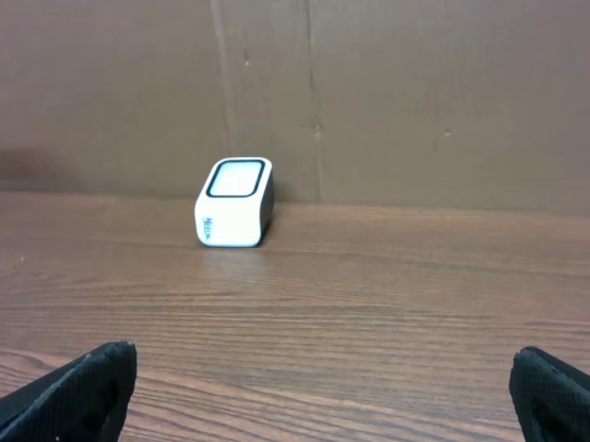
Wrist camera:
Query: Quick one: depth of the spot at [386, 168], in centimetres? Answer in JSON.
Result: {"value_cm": 60.3}
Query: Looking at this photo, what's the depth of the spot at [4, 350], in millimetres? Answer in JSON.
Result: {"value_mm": 399}
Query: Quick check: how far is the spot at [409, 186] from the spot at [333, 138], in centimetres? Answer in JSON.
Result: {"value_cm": 13.8}
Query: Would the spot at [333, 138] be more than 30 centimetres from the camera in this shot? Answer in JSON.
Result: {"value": true}
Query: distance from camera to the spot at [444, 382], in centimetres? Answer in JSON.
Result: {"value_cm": 31.0}
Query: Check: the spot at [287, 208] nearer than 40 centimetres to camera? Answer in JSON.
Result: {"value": false}
